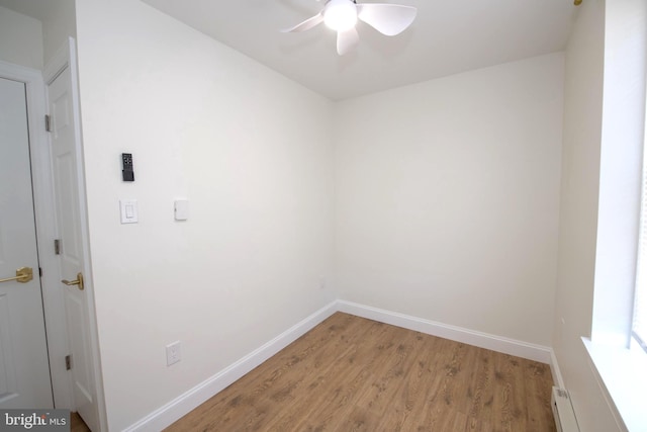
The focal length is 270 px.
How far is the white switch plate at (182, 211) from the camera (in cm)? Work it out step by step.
Endpoints: (181, 199), (181, 221)
True size ≈ 14.1 cm
Size in the image = 221 − 199 = 22 px
Depth = focal length × true size ÷ size in the image = 270 × 14.1 ÷ 22 = 173.0 cm
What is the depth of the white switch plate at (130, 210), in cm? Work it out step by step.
Endpoints: (128, 200), (128, 223)
True size ≈ 13.2 cm
Size in the image = 223 − 200 = 23 px
Depth = focal length × true size ÷ size in the image = 270 × 13.2 ÷ 23 = 155.0 cm
